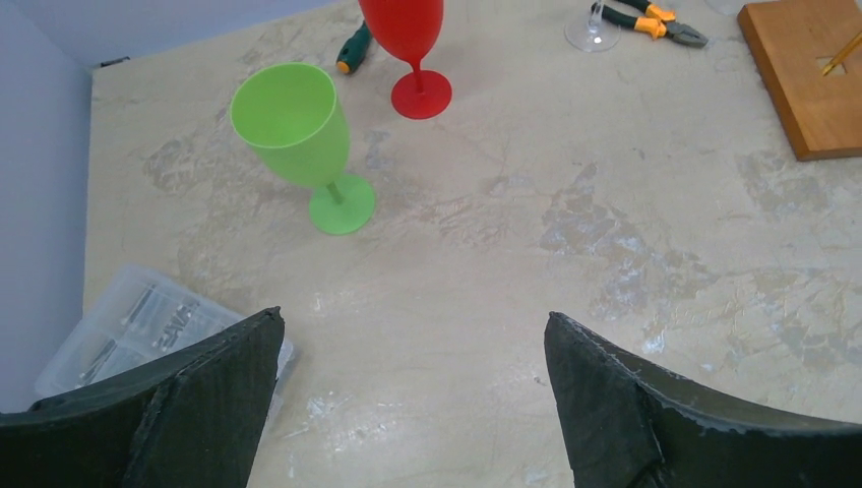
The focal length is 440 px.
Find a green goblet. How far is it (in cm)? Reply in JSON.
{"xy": [289, 121], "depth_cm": 38.7}
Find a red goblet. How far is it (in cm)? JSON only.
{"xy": [405, 20], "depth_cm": 39.1}
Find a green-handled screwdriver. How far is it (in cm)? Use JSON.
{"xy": [351, 56], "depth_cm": 53.6}
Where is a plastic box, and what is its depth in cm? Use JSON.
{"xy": [147, 319], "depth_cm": 44.0}
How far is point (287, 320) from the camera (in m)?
0.438
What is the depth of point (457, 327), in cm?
42.1
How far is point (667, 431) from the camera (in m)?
0.071
